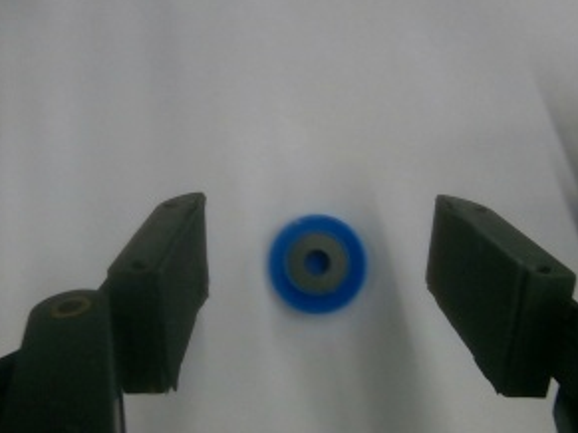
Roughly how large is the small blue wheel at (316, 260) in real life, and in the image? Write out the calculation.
Real size ≈ 2.9 cm
Edges: (316, 215), (316, 312)
Size in pixels = 312 - 215 = 97 px
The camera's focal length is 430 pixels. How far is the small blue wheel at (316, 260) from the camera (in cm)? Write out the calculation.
Distance = focal length * real size / size in pixels = 430 * 2.9 / 97 = 12.9 cm
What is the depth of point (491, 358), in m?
0.073
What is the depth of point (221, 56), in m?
0.158
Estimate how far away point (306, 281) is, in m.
0.125
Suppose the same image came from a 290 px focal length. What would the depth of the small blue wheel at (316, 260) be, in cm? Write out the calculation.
Distance = focal length * real size / size in pixels = 290 * 2.9 / 97 = 8.7 cm
